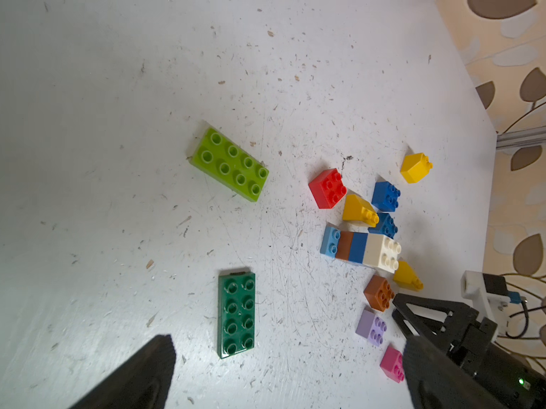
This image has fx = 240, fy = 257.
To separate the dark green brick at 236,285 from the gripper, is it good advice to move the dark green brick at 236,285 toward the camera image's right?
No.
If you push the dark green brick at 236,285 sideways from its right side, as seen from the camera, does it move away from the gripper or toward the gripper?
Away from the gripper.
